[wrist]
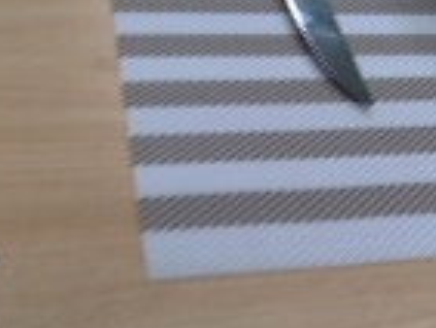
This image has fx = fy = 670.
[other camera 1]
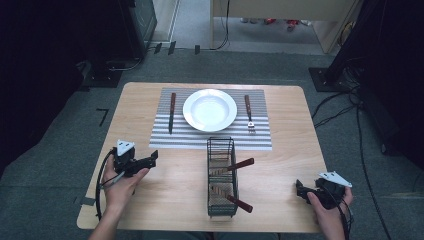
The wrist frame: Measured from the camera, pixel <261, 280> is 18 cm away.
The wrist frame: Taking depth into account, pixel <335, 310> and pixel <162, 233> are 5 cm apart.
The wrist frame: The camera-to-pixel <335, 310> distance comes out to 17 cm.
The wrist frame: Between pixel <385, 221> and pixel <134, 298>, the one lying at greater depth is pixel <385, 221>.
